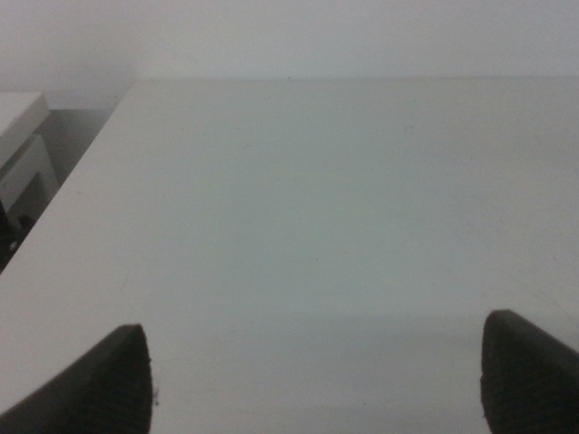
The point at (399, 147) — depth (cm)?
Roughly 47.9 centimetres.
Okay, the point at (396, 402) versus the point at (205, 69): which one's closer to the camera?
Going with the point at (396, 402).
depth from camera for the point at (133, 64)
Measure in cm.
Around 62.4 centimetres.
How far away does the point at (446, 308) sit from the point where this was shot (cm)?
The camera is 31.3 centimetres from the point at (446, 308).
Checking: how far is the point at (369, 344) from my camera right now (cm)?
Close to 29.3 centimetres.
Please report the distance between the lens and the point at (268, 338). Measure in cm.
About 30.1 centimetres.
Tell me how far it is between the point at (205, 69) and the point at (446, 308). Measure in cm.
Straight line: 42.1 centimetres.
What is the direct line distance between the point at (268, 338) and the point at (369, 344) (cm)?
I'd say 5.6 centimetres.
